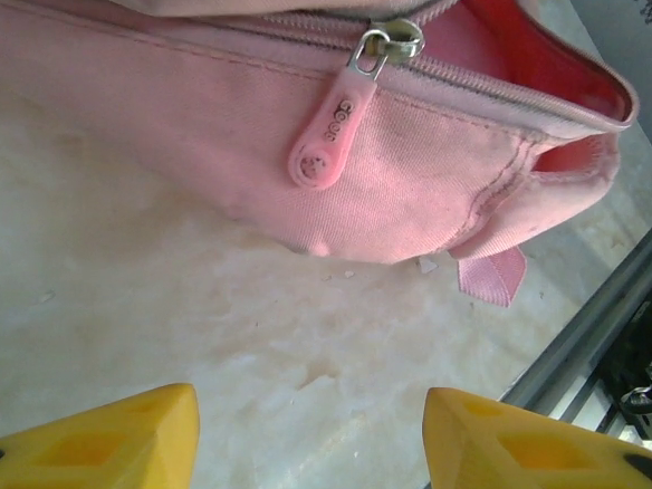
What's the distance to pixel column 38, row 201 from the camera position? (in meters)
It's 0.183 meters away.
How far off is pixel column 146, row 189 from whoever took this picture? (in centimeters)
Around 20.9 centimeters.
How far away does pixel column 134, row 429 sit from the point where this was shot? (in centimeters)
Pixel column 134, row 429 sits about 7.0 centimeters away.
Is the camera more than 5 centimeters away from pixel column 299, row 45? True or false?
True.
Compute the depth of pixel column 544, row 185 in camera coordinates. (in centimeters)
Roughly 14.0 centimeters from the viewpoint.
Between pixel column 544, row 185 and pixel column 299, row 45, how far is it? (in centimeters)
~8.8 centimeters
